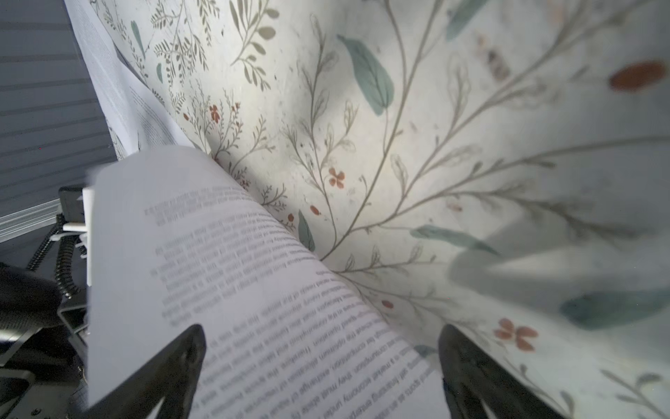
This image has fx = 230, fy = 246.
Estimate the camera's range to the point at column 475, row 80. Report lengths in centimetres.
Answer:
Roughly 7.4 centimetres from the viewpoint.
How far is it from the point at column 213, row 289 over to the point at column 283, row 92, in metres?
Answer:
Around 0.110 metres.
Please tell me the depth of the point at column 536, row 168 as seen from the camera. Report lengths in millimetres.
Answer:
Close to 72 millimetres.
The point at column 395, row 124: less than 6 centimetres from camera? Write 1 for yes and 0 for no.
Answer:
0
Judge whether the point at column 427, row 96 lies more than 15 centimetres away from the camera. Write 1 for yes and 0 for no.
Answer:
0
